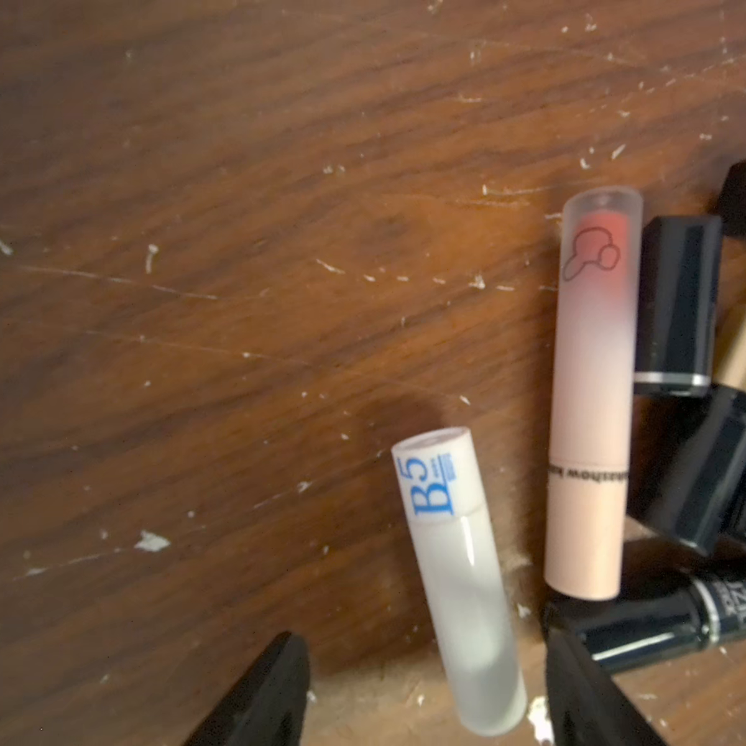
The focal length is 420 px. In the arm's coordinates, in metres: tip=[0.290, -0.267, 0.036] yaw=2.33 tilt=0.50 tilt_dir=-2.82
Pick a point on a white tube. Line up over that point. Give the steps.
White tube: at (460, 602)
Going straight down, the gripper lands at: (408, 609)
Offset right in the image ≈ 0.010 m
Offset up in the image ≈ 0.009 m
Image right, in the arm's axes = (cos(yaw), sin(yaw)) = (cos(2.33), sin(2.33)) = (-0.688, 0.725)
Image up, in the arm's axes = (-sin(yaw), cos(yaw)) = (-0.725, -0.688)
Move = offset right × image right + offset up × image up = 0.010 × (-0.688, 0.725) + 0.009 × (-0.725, -0.688) = (-0.013, 0.001) m
New position = tip + move = (0.290, -0.267) + (-0.013, 0.001) = (0.277, -0.266) m
Length of the move = √((-0.013)² + 0.001²) = 0.013 m
Lined up before moving (within 0.02 m)? 0.013 < 0.02, so yes
